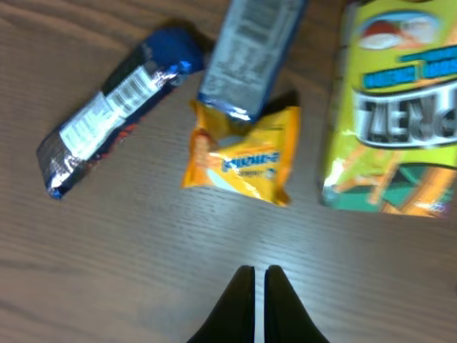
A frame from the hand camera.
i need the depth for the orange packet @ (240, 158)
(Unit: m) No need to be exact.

I'd estimate 0.18 m.

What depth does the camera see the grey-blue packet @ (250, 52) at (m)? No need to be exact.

Maybe 0.18 m.

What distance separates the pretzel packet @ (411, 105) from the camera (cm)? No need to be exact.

17 cm or so.

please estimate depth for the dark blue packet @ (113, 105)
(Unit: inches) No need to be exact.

Estimated at 7 in.

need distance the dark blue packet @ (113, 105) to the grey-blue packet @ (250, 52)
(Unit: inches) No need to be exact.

Looks like 3 in.

